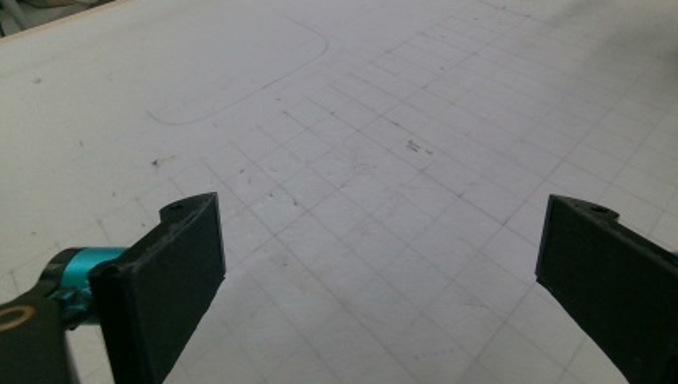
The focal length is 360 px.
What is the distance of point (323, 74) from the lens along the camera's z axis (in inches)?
10.06

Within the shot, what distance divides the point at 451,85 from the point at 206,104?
0.535 ft

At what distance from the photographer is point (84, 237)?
0.176 meters

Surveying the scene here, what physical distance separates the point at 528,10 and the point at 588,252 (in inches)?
11.77

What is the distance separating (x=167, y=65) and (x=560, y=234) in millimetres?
283

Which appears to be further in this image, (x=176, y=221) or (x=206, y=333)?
(x=206, y=333)

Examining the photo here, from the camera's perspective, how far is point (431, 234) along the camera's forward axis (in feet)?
0.547

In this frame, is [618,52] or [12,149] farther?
[618,52]

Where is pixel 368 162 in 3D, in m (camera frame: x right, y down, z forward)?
(0.016, -0.016, 0.198)

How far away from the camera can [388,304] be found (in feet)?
0.480

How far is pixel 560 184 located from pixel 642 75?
12.7 centimetres

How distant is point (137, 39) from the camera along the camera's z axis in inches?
12.06

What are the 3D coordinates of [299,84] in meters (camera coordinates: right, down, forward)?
(-0.027, -0.074, 0.249)

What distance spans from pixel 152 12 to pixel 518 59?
0.322 meters

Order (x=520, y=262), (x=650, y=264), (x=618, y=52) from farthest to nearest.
(x=618, y=52)
(x=520, y=262)
(x=650, y=264)

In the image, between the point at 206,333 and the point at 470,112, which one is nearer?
the point at 206,333

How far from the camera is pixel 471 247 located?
16.1 cm

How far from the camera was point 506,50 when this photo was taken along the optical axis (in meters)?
0.264

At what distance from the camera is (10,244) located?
176 mm

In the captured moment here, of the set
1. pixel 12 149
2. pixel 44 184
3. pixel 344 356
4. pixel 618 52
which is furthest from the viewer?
pixel 618 52

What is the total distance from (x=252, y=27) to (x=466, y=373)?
296 millimetres

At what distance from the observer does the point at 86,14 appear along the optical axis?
1.131ft

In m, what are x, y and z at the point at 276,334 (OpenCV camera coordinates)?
(-0.024, 0.056, 0.141)
